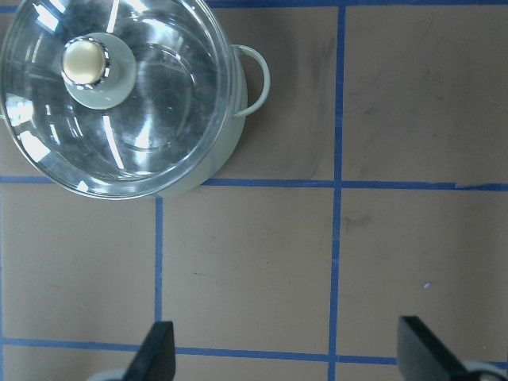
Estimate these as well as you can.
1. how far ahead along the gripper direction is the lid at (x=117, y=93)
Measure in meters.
0.188 meters
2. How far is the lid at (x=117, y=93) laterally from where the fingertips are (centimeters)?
left by 13.9 centimeters
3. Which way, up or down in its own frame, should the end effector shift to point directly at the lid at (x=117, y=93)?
up
